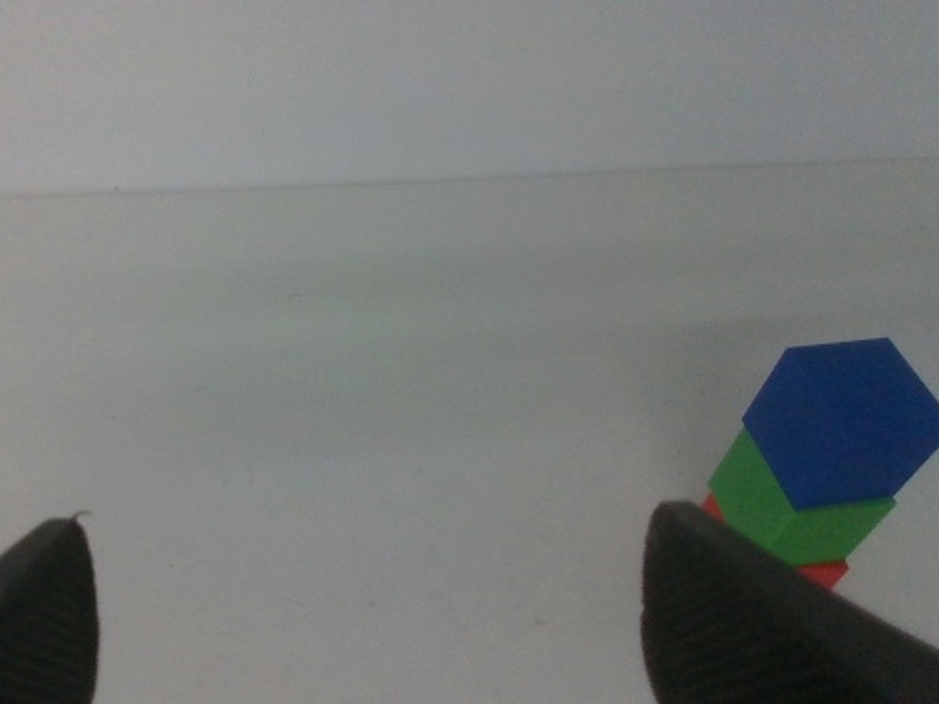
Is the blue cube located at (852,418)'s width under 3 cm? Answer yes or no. No.
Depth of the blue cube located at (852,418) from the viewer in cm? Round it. Around 36 cm.
